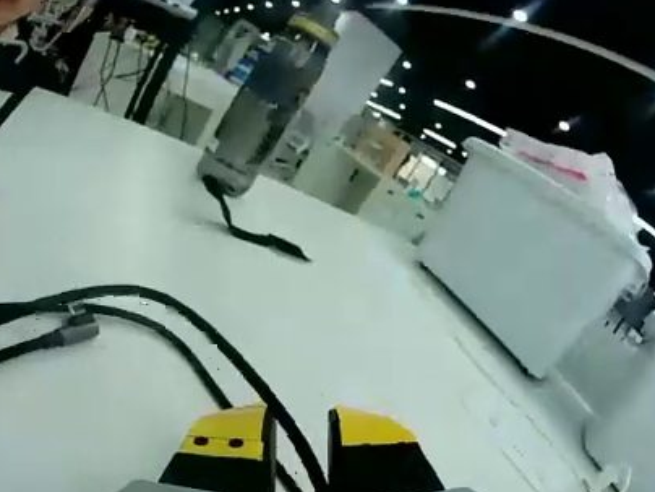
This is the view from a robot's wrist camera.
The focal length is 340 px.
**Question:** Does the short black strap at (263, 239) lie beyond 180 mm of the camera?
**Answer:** Yes

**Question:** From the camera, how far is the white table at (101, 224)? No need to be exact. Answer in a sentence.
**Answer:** It's roughly 194 mm from the lens.

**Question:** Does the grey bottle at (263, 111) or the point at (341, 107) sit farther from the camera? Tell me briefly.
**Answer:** the point at (341, 107)

